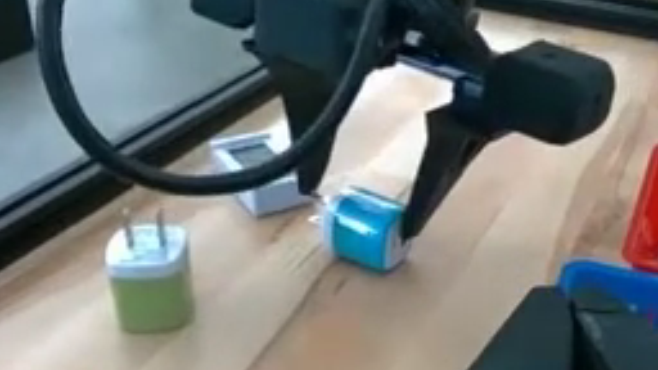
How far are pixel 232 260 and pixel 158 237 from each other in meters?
0.06

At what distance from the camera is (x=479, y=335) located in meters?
0.35

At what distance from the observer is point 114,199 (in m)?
0.45

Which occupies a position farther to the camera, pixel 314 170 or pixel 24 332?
pixel 314 170

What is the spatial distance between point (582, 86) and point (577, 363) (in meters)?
0.25

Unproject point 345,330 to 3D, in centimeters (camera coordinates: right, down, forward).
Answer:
(0.8, 6.1, 35.9)

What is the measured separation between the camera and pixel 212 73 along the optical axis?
276.6 centimetres

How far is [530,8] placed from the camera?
2.391ft

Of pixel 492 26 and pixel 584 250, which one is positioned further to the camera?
pixel 492 26

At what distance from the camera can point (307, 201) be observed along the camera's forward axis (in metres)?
0.45

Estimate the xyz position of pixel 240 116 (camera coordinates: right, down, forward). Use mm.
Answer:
(-53, -43, 539)

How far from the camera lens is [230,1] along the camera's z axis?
37.1cm

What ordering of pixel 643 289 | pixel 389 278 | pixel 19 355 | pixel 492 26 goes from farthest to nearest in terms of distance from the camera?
1. pixel 492 26
2. pixel 389 278
3. pixel 19 355
4. pixel 643 289

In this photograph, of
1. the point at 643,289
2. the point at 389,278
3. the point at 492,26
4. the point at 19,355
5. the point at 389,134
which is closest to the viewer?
the point at 643,289

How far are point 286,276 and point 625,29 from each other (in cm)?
44.3

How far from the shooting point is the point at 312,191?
0.42 metres

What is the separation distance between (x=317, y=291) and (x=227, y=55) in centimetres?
258.8

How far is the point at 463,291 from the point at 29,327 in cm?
18.1

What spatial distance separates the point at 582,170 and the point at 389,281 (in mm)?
159

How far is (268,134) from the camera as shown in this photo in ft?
1.61

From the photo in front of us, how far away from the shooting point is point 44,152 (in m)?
2.30

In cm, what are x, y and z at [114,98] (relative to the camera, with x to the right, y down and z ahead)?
(-60.8, -25.2, 258.5)
